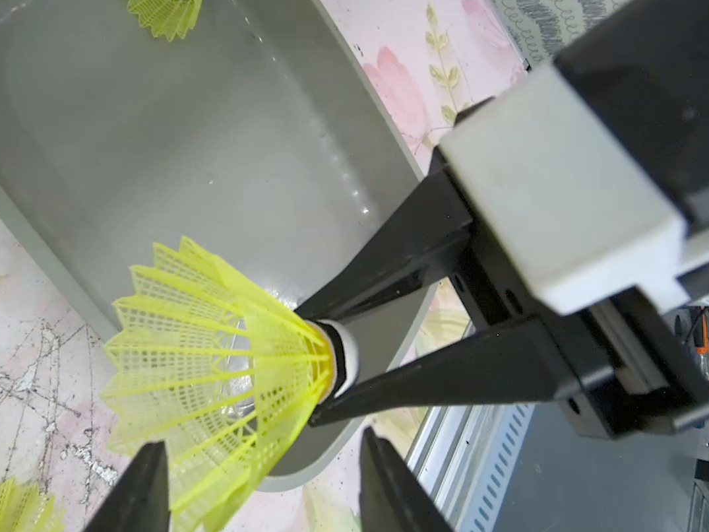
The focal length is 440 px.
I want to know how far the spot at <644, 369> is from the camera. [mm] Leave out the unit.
139
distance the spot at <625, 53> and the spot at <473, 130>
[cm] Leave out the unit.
2.2
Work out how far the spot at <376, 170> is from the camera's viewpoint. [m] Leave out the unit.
0.389
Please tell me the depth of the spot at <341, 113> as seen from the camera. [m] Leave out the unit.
0.369
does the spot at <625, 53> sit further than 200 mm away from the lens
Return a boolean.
False
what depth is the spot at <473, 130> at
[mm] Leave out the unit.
78
